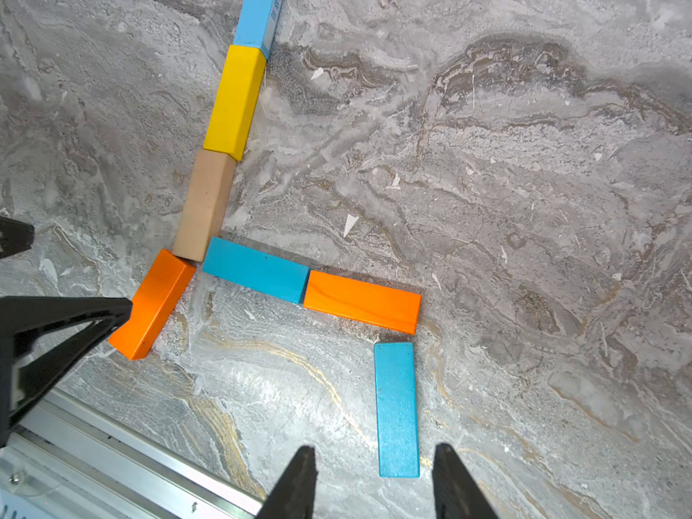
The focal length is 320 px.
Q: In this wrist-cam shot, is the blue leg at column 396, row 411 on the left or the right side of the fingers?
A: Right.
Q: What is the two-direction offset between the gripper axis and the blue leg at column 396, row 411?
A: 0.01 m right and 0.10 m down.
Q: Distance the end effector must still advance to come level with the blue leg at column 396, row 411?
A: 0.11 m.
